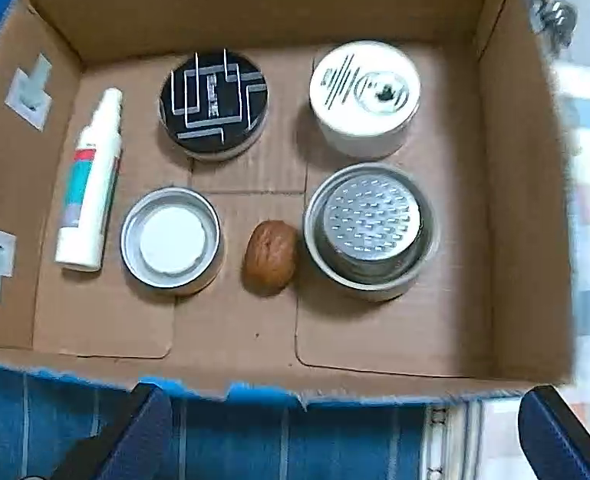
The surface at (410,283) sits 0.247 m from the camera.
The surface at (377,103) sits 0.265 m from the camera.
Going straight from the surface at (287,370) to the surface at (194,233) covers 0.100 m.
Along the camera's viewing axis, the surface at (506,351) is 0.236 m out.
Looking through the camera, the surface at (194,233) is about 0.284 m away.
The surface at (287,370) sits 0.275 m from the camera.
